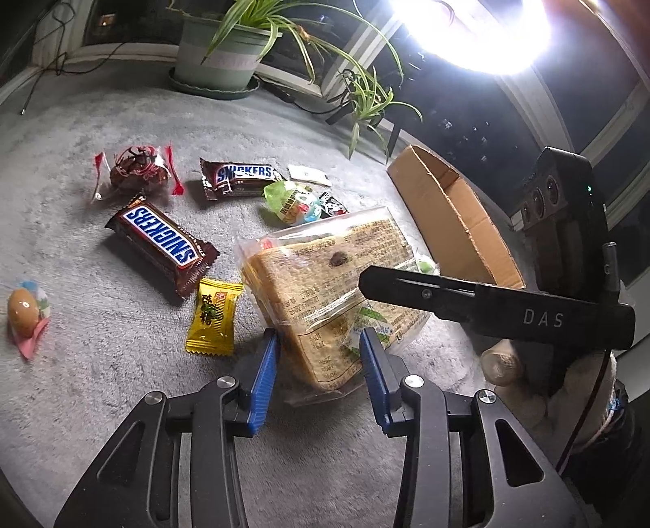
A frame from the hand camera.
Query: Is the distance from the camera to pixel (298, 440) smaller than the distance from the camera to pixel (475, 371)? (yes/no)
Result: Yes.
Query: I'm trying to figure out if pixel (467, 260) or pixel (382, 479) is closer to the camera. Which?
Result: Pixel (382, 479).
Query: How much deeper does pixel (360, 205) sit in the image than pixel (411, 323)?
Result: About 5.0 inches.
